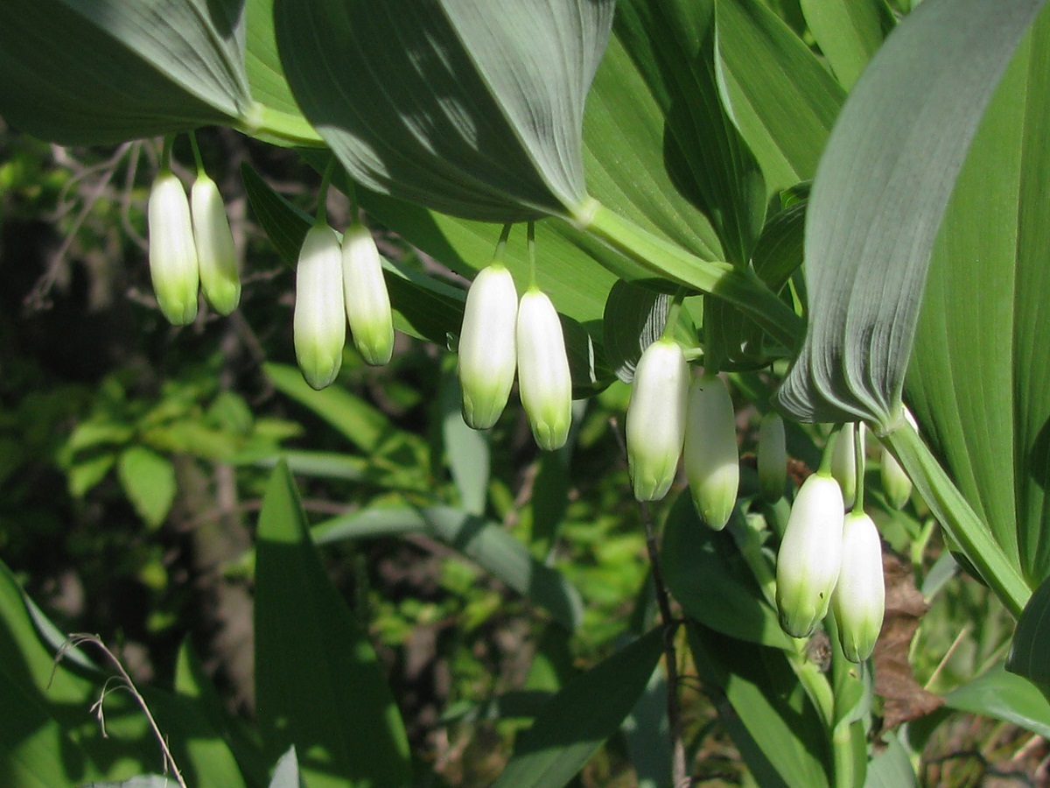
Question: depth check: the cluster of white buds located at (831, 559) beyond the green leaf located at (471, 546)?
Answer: nope

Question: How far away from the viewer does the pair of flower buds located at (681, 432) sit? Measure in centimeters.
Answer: approximately 16.6 centimeters

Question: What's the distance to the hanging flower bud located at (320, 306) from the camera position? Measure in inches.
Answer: approximately 6.7 inches

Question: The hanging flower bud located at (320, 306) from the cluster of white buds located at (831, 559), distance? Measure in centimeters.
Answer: approximately 6.7 centimeters

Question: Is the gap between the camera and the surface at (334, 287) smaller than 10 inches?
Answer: yep

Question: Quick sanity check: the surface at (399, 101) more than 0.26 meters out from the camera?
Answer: nope

